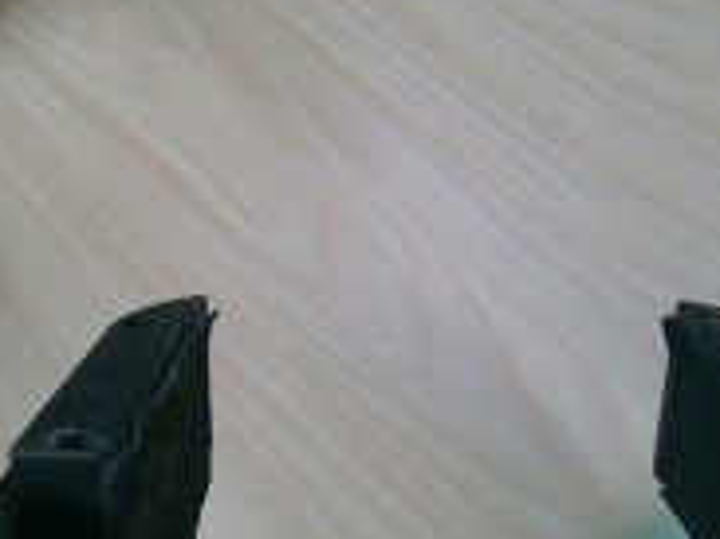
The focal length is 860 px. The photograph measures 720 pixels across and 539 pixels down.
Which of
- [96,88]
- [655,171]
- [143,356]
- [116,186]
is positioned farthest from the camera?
[96,88]

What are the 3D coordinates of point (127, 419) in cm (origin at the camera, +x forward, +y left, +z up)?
(7.3, 2.0, -1.3)

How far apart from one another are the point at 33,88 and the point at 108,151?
4.9cm

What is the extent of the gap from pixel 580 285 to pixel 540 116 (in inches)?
2.31

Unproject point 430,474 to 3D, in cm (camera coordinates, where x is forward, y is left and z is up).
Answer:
(21.1, -1.8, -5.1)

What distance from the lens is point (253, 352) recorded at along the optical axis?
23.8 cm

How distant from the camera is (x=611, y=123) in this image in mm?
252

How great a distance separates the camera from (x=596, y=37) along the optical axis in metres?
0.270

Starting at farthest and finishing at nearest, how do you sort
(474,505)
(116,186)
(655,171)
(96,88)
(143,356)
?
(96,88) > (116,186) > (655,171) > (474,505) > (143,356)

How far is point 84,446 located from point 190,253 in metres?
0.194

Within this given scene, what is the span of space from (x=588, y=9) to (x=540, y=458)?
0.149 m

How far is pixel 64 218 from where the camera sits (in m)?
0.277

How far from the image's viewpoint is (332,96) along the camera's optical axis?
0.919 ft

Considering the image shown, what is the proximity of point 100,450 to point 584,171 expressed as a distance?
0.663ft

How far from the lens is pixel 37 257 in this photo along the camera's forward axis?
27.1cm

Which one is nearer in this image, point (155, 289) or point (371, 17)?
point (155, 289)

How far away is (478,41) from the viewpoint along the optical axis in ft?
0.914

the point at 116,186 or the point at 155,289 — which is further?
the point at 116,186

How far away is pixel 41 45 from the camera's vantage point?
1.055ft

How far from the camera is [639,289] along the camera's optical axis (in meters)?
0.225

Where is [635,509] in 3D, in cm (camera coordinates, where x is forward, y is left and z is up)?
(19.8, -6.4, -5.6)

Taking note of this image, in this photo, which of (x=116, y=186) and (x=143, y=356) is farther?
(x=116, y=186)

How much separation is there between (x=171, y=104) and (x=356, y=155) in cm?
7.2
